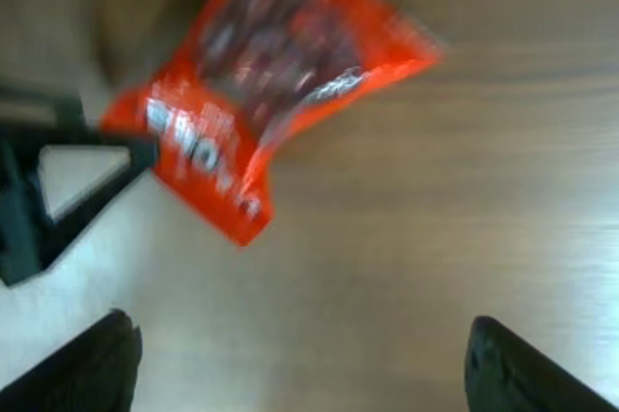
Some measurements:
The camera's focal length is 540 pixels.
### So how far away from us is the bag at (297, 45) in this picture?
The estimated depth of the bag from the camera is 26.8cm.

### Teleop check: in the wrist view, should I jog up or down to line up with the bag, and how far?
Relative to where the jaws point in the wrist view, the bag is 0.5cm up.

